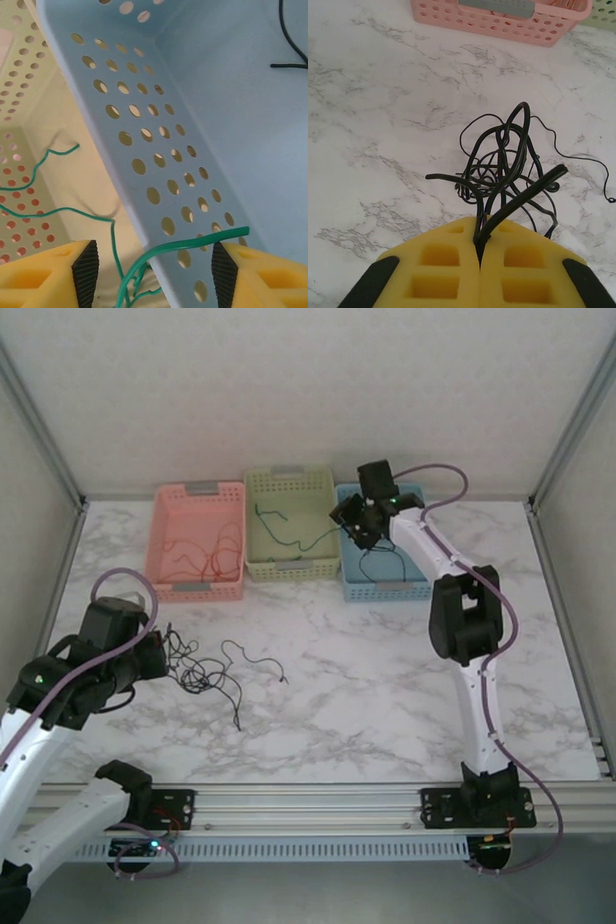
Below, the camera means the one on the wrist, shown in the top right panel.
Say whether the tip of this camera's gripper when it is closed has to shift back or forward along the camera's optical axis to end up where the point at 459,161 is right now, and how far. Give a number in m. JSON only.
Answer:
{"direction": "forward", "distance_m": 0.215}

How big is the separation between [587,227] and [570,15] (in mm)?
253

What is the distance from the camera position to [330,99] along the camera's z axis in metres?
0.307

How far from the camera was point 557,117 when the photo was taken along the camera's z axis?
330mm

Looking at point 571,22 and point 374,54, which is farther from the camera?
point 374,54

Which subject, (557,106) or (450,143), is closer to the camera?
(450,143)

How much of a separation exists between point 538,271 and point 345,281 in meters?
0.286

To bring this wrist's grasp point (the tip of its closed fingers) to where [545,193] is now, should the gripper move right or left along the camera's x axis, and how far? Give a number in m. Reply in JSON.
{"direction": "right", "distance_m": 0.100}

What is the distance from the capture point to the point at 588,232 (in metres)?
0.312

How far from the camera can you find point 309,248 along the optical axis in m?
0.281

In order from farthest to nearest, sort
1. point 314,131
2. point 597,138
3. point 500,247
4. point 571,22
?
1. point 597,138
2. point 314,131
3. point 571,22
4. point 500,247

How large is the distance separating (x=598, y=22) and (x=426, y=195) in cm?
33.6

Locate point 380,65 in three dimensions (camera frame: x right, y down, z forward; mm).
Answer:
(-102, -111, 318)

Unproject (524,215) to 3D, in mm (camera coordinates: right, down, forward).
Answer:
(78, 76, 307)

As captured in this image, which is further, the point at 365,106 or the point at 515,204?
the point at 365,106

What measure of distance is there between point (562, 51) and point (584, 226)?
9.53 inches

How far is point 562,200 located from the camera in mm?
315

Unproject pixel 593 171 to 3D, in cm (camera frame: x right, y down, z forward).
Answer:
(17.7, 2.4, 32.4)

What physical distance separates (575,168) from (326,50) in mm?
349

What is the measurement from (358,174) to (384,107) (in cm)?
8.5

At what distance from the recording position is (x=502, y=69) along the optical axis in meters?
0.333

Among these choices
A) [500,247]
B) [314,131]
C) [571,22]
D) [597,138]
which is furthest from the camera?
[597,138]

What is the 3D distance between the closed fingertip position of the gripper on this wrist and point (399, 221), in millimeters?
219

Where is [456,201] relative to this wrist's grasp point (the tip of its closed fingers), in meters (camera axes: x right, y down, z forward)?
(-0.013, 0.028, 0.208)

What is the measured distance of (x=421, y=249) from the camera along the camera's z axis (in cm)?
7.0

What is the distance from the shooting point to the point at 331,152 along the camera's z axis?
29.8 cm

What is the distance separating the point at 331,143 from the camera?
0.983 ft
